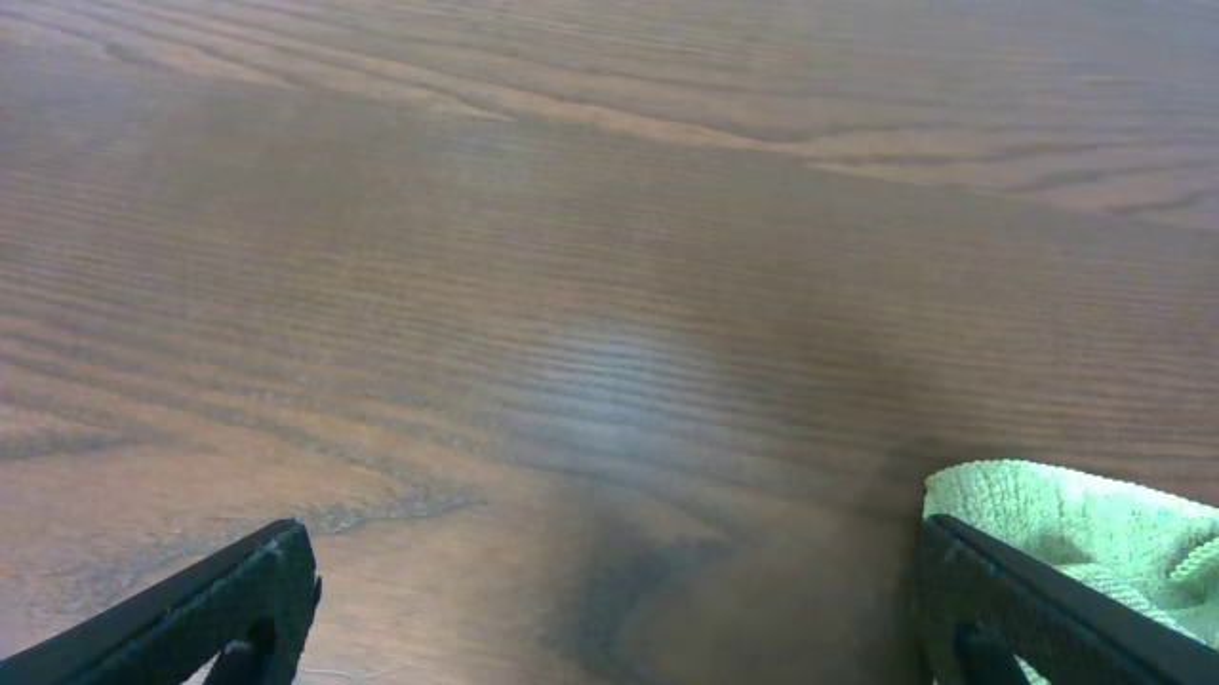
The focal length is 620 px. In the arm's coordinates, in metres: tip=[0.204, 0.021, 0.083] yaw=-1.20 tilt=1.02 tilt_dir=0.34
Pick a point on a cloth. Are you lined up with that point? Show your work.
Cloth: pixel (1115, 531)
Spot straight below the gripper: (585, 652)
Gap right in the image ≈ 0.160 m
Gap up in the image ≈ 0.033 m
Image right, in the arm's axes = (cos(yaw), sin(yaw)) = (cos(-1.20), sin(-1.20)) = (0.362, -0.932)
Image up, in the arm's axes = (-sin(yaw), cos(yaw)) = (0.932, 0.362)
Move = gap right · image right + gap up · image up = 0.160 · (0.362, -0.932) + 0.033 · (0.932, 0.362) = (0.089, -0.137) m
Goal = tip + move = (0.204, 0.021) + (0.089, -0.137) = (0.293, -0.116) m
Length of the move = √(0.089² + (-0.137)²) = 0.163 m
Lined up (within 0.02 m)? 0.163 ≥ 0.02, so no
